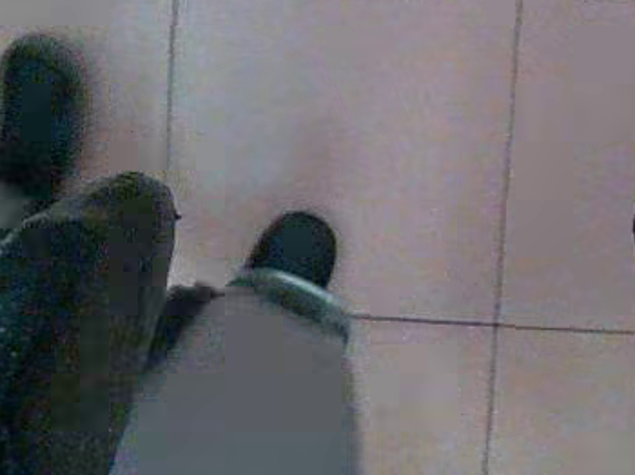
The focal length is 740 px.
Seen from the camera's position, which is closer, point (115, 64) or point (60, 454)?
point (60, 454)

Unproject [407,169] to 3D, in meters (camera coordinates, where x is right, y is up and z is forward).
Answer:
(0.077, 0.059, 0.618)

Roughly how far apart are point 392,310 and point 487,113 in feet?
0.621

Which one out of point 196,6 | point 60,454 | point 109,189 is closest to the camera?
point 60,454

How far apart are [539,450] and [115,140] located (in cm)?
45.9

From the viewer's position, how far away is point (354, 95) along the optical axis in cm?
61.9

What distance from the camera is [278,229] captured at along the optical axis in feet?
2.013

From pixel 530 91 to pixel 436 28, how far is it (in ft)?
0.321

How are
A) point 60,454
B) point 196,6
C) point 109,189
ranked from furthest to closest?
point 196,6, point 109,189, point 60,454

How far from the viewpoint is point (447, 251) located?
63.2cm

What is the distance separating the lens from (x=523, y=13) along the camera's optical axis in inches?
23.56

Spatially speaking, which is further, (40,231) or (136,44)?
(136,44)

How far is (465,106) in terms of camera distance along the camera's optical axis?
61.3 cm

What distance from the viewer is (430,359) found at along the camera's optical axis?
2.130ft

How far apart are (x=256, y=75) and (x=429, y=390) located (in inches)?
12.38

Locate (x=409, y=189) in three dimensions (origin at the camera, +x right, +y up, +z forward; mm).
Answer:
(79, 42, 621)

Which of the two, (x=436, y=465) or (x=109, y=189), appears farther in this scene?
(x=436, y=465)

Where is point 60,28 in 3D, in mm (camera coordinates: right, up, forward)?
(-217, 178, 608)

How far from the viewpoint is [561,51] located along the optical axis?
602 millimetres

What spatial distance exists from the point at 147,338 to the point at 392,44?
21.61 inches

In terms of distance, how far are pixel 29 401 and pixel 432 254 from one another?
58.3cm

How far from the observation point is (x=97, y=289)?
75mm

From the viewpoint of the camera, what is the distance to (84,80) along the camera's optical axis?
612mm
